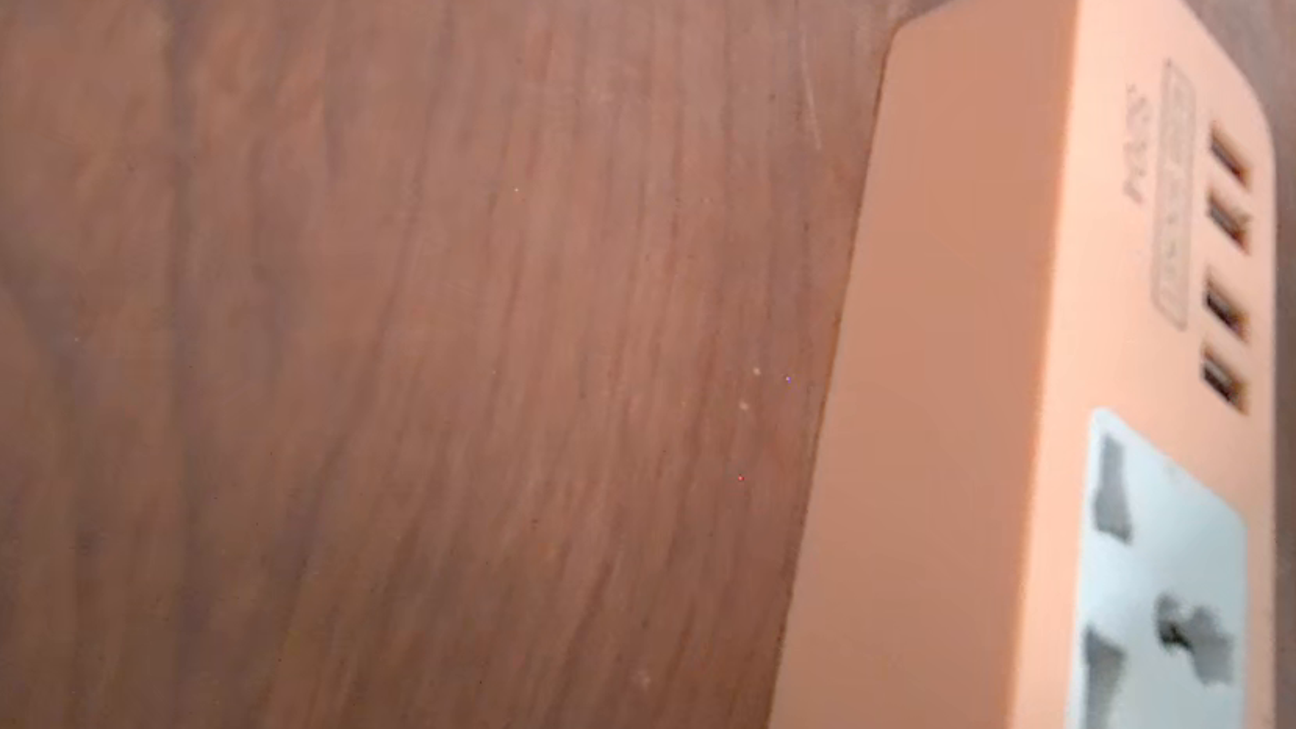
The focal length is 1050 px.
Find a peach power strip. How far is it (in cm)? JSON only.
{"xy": [1032, 614], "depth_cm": 9.2}
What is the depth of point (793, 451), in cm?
11.8
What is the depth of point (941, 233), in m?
0.119
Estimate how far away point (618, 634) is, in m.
0.099
